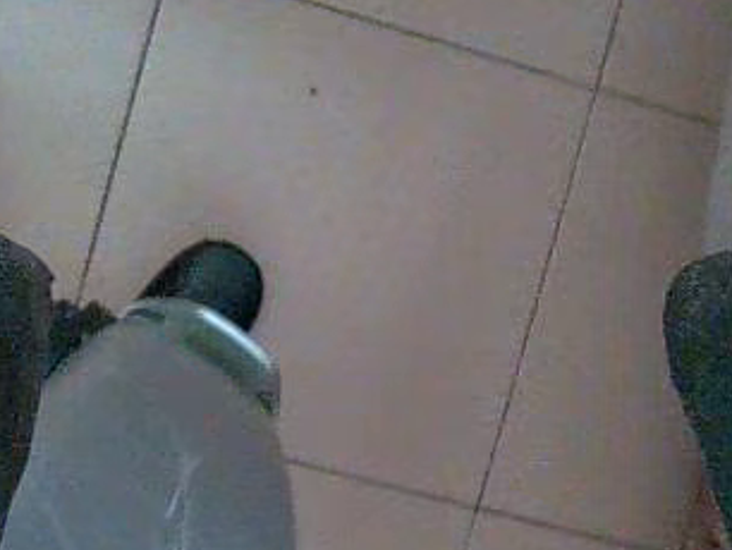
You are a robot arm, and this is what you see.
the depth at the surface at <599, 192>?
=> Depth: 0.663 meters.
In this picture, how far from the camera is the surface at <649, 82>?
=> Approximately 0.660 meters.
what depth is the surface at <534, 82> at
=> Estimated at 0.647 meters.
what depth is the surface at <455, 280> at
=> 0.653 meters.
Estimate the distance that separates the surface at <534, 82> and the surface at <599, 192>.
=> ~0.086 meters
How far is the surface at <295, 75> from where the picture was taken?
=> Depth: 0.621 meters.
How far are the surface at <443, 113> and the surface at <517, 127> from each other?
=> roughly 0.051 meters
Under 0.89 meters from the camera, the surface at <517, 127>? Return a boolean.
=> True
